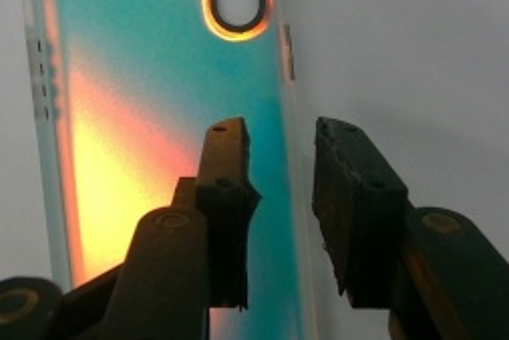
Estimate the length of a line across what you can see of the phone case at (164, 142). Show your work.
Real size ~ 7.6 cm
Edges: (40, 155), (293, 130)
Apparent size = sqrt((293 - 40)**2 + (155 - 130)**2) = 254 px
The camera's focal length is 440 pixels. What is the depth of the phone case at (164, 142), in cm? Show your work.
Depth = focal length * real size / apparent size = 440 * 7.6 / 254 = 13.2 cm
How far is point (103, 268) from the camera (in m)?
0.13
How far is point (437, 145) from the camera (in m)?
0.13
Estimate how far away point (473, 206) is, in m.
0.13
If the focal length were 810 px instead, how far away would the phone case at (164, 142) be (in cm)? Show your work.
Depth = focal length * real size / apparent size = 810 * 7.6 / 254 = 24.2 cm
